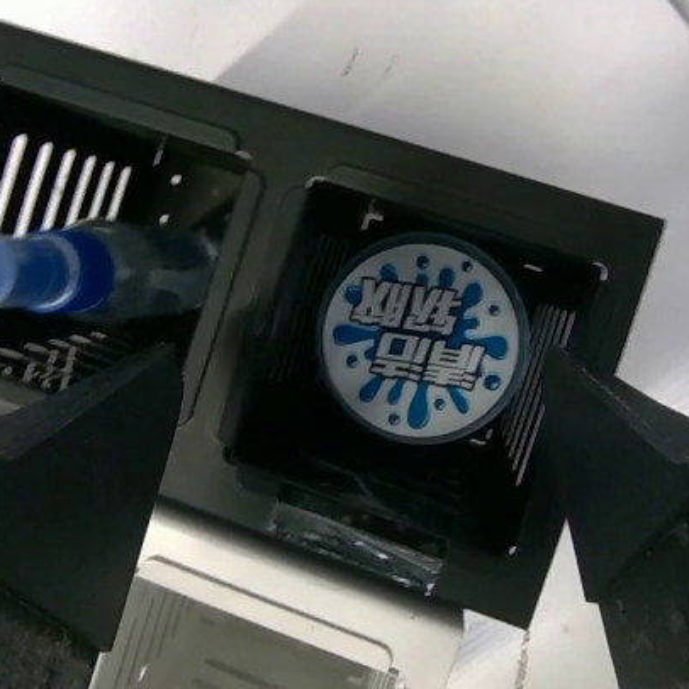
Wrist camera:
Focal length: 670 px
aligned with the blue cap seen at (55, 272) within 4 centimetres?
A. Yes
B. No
B
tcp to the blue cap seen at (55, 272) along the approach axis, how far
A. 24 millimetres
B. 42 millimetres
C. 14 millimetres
A
